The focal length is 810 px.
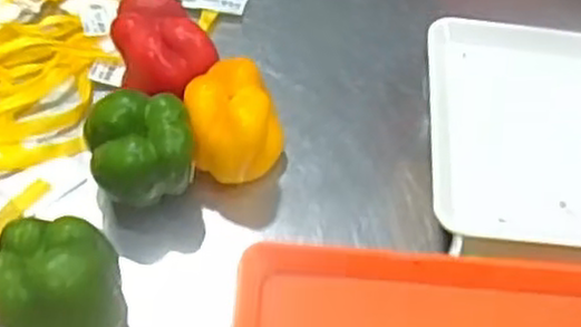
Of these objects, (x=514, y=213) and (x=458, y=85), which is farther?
(x=458, y=85)

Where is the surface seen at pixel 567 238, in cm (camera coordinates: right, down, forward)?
(19.5, 5.3, 56.5)

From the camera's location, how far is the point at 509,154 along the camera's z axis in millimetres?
614

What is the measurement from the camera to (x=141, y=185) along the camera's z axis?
62.0 cm

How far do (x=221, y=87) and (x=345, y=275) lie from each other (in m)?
0.203

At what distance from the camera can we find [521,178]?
0.598m

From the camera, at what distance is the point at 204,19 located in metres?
0.786

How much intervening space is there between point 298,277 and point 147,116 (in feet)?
0.623

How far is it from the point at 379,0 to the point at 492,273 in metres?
0.387

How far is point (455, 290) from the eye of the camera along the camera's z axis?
20.06 inches

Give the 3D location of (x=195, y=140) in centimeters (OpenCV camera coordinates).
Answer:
(-7.5, -1.8, 64.1)

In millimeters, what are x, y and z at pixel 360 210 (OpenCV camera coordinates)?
(59, 39, 672)

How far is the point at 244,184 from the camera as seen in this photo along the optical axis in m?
0.679

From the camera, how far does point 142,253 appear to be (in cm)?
65.2

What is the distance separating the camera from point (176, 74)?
67.0 cm

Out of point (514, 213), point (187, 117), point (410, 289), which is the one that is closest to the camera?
point (410, 289)

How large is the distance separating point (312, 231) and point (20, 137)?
0.858ft

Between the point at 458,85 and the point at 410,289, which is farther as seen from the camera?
the point at 458,85

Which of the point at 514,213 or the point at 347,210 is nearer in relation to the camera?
the point at 514,213

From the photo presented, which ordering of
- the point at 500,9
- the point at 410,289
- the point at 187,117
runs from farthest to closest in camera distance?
the point at 500,9
the point at 187,117
the point at 410,289

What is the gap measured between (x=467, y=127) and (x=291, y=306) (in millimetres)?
220

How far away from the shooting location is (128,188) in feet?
2.047

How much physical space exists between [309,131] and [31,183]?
0.238m
